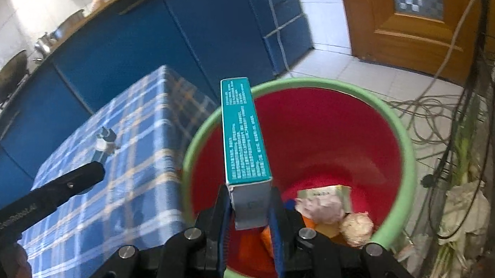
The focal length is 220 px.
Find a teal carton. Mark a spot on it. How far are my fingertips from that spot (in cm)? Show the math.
Where the fingertips would meet: pixel (251, 195), depth ≈ 12.9 cm
Teal carton: pixel (243, 139), depth ≈ 11.0 cm
Forward = object depth - fingertip depth = 11.0 - 12.9 = -1.9 cm
Right of the fingertips ≈ -0.4 cm
Down from the fingertips ≈ -3.5 cm
Distance = √(forward² + right² + down²) = √((-1.9)² + (-0.4)² + (-3.5)²) = 4.0 cm
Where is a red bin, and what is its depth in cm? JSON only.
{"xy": [407, 150], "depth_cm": 14.3}
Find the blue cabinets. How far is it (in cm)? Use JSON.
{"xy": [166, 43], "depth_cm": 74.9}
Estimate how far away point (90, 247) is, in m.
0.17
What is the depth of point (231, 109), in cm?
12.9
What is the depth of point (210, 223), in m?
0.09
